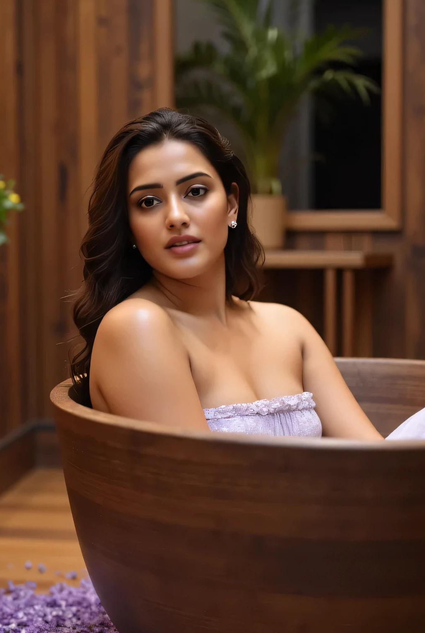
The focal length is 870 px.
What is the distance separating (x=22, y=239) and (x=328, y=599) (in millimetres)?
2492

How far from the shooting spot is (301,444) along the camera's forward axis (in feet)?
3.81

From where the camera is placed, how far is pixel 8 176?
3.25 meters

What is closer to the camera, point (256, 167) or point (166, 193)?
point (166, 193)

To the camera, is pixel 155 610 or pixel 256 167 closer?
pixel 155 610

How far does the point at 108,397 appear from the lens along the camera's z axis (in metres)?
1.48

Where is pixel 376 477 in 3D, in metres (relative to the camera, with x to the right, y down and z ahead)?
(0.22, 0.21, 1.16)

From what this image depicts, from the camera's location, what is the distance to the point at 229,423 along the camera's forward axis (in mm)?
1557

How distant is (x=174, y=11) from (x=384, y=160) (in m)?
1.01

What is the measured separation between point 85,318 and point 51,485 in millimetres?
1675

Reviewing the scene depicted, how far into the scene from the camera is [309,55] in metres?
3.35

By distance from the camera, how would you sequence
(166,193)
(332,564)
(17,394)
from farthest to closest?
(17,394), (166,193), (332,564)

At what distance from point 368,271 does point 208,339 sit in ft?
6.35

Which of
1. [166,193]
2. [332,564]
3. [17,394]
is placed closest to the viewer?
[332,564]

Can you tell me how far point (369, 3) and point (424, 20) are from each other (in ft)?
0.79

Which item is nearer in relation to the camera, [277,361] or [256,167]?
[277,361]

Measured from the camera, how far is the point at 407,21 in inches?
131

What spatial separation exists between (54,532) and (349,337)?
4.17ft

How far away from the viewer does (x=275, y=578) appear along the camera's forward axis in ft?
3.99

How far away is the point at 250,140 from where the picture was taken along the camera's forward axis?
3.46 metres

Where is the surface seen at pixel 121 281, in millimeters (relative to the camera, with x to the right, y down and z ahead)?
(-175, -68, 1673)

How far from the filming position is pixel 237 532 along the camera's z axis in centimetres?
122

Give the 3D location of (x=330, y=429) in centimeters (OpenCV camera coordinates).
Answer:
(25, 24, 181)
